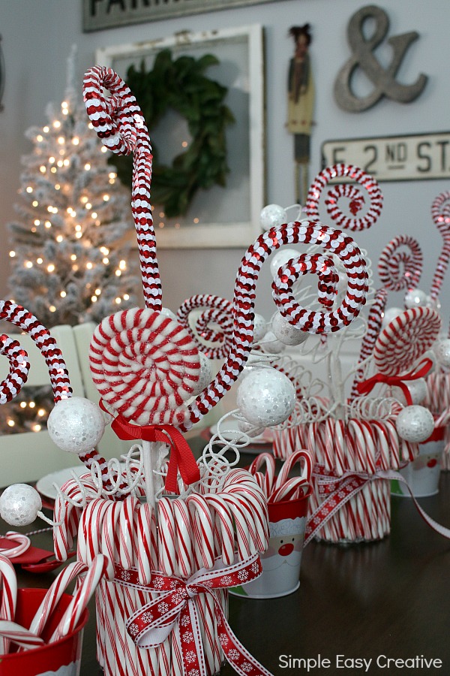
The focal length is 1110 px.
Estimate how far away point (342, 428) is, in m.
1.21
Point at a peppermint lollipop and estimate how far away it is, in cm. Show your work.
Location: (145, 366)
Opposite edges: (112, 315), (181, 423)
Apparent size = √((181 − 112)² + (423 − 315)²) = 128 px
Real size ≈ 10.3 cm
Distance = focal length × real size / apparent size = 1110 × 10.3 / 128 = 89.3 cm
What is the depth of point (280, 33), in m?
2.84
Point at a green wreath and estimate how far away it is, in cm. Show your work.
Location: (199, 120)
Opposite edges: (178, 57), (184, 213)
Apparent size = √((184 − 178)² + (213 − 57)²) = 156 px
Real size ≈ 41.9 cm
Distance = focal length × real size / apparent size = 1110 × 41.9 / 156 = 298.1 cm
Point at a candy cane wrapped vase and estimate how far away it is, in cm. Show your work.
Location: (349, 475)
Opposite edges: (340, 419), (356, 542)
Apparent size = √((356 − 340)² + (542 − 419)²) = 124 px
Real size ≈ 13.6 cm
Distance = focal length × real size / apparent size = 1110 × 13.6 / 124 = 121.7 cm
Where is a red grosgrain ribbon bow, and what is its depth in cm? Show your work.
Location: (166, 437)
Opposite edges: (100, 402), (199, 478)
Apparent size = √((199 − 100)² + (478 − 402)²) = 125 px
Real size ≈ 10.4 cm
Distance = focal length × real size / apparent size = 1110 × 10.4 / 125 = 92.4 cm
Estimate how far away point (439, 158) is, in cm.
256.1
